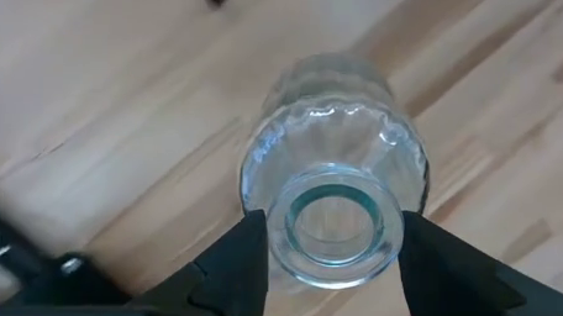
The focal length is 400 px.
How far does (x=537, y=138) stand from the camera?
1.243 ft

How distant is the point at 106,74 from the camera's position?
283 mm

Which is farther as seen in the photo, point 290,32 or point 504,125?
point 504,125

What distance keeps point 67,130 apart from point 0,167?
0.165 ft

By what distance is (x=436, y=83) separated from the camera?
0.34 m

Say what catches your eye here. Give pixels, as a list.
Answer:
- clear vase (335, 189)

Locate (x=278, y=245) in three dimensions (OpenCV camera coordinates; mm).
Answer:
(-1, 23, 106)

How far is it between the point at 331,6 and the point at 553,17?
0.710ft

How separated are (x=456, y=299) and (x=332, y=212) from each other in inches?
1.46

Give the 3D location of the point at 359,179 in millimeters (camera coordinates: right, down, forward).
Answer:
(20, 5, 99)

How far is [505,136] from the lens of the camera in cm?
37.0

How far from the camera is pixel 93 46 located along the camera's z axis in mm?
276

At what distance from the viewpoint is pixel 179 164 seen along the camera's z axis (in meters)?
0.31

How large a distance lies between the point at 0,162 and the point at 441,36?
0.35m

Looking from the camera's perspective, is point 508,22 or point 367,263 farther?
point 508,22

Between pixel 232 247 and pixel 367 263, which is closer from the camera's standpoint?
pixel 232 247

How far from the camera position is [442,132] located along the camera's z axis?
35.3cm

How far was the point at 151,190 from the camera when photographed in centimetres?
30.8
